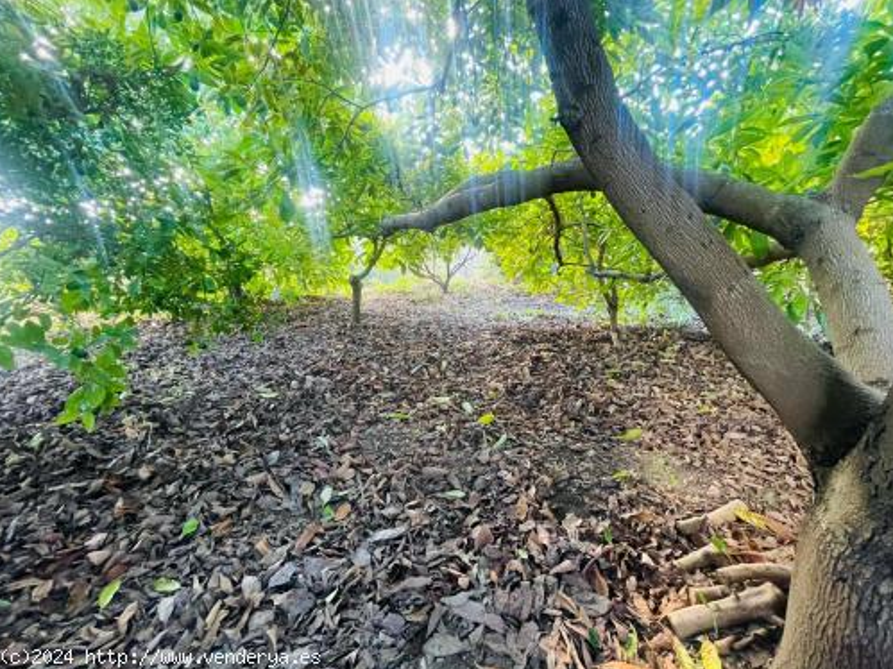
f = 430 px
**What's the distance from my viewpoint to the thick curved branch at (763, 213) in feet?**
4.1 ft

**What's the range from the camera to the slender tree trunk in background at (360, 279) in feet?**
12.7 ft

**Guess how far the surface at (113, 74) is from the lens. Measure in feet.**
4.7 ft

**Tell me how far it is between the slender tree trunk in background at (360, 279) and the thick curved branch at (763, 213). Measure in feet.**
10.6 ft

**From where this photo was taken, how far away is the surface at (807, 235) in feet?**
3.9 ft

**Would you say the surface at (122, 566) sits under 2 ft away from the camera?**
no

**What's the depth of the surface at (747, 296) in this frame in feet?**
3.3 ft

